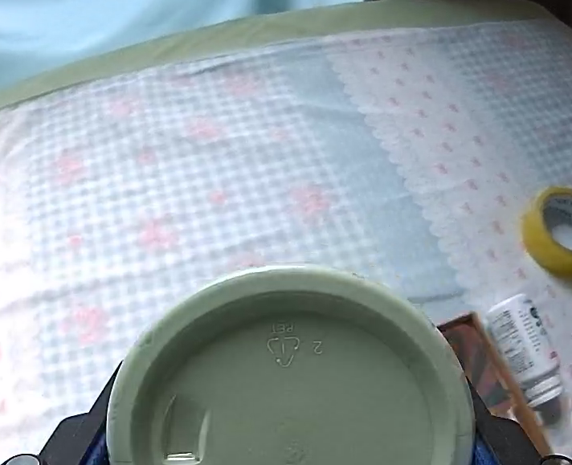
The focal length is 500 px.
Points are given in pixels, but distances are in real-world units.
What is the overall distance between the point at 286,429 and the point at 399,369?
2.3 cm

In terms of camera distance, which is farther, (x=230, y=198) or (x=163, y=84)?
(x=163, y=84)

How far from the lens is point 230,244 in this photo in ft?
1.689

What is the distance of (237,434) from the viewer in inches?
3.25

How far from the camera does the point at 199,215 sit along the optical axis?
534mm

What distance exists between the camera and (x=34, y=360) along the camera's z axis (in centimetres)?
44.2

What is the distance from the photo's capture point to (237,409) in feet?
0.273

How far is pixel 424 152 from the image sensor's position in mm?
584

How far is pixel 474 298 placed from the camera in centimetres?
48.4

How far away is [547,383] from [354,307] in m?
0.415

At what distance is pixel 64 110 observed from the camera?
0.617 metres

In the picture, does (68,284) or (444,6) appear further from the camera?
(444,6)

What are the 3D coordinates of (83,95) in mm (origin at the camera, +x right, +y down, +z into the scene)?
(-283, -192, 631)

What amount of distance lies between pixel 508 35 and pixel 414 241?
1.490 ft

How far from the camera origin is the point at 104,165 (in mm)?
572

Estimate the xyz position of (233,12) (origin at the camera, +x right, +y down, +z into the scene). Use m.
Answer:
(-0.109, -0.453, 0.943)

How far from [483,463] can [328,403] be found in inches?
1.21

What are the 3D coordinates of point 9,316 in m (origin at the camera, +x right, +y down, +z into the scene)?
(-0.298, 0.088, 0.466)

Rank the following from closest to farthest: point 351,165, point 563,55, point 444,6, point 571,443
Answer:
point 571,443, point 351,165, point 563,55, point 444,6

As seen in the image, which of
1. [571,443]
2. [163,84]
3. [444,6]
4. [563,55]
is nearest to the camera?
[571,443]

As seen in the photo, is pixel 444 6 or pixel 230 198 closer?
pixel 230 198

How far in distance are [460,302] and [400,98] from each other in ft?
0.963

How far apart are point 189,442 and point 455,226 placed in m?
0.492
